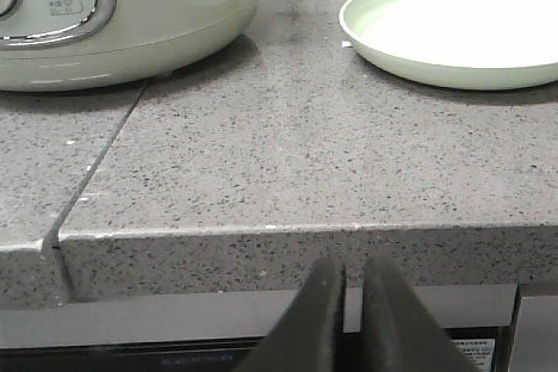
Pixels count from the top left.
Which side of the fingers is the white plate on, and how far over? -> 3.5 inches right
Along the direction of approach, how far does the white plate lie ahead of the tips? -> 14.5 inches
